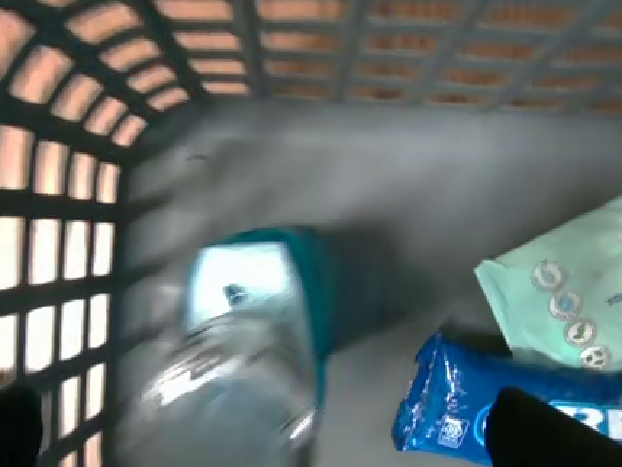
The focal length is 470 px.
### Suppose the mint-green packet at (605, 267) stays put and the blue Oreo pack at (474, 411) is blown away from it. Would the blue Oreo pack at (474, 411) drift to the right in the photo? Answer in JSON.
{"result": "no"}

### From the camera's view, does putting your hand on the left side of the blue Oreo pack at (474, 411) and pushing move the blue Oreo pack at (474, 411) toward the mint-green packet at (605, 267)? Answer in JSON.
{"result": "yes"}

